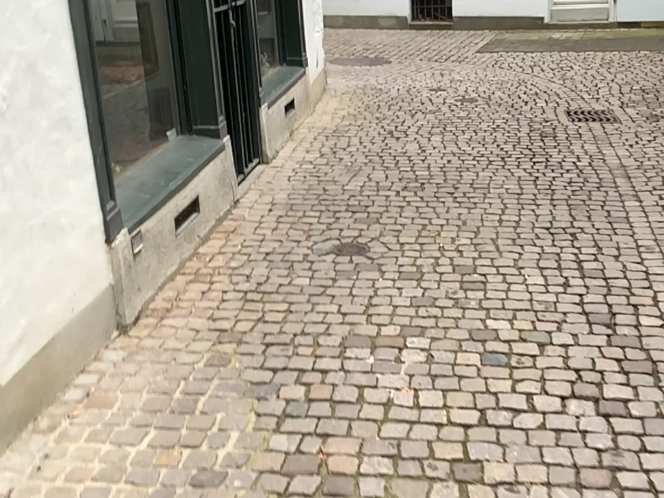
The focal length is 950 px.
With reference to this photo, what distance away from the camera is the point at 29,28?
3.08m

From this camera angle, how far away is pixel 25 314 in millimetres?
3000

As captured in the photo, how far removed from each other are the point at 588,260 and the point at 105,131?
2250 mm

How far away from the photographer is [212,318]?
390cm

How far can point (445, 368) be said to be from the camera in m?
3.40

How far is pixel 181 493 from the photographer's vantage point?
271cm

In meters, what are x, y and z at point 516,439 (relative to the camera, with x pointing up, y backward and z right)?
(-0.58, -2.91, 0.56)

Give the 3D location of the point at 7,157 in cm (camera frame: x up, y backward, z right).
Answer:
(28, -291, -99)

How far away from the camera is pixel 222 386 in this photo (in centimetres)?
333

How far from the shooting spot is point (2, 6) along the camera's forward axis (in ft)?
9.54

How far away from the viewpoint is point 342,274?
4.36 metres

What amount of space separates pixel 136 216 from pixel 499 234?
6.14 ft

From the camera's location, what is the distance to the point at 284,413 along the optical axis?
3.13 metres

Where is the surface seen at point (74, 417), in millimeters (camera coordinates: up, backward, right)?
(-547, -3145, -839)
